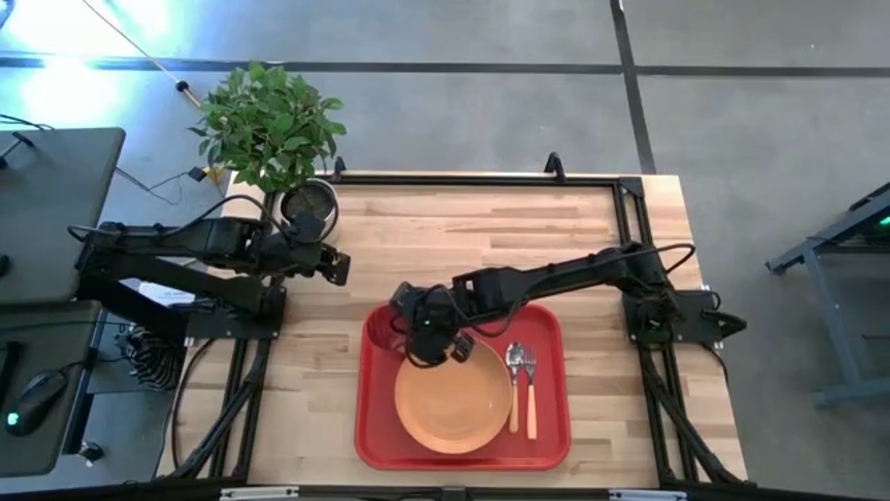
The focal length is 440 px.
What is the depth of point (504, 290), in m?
0.668
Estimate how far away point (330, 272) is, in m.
0.776
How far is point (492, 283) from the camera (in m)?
0.673
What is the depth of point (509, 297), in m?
0.663
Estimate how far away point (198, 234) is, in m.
0.671
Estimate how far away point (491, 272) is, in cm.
68.1
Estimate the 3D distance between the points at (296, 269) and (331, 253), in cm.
6.5
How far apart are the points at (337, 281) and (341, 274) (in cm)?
1.4
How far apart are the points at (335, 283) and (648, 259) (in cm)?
51.8
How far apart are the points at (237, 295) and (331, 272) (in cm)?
25.5
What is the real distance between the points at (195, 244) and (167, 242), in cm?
4.8
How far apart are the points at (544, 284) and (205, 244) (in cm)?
51.2
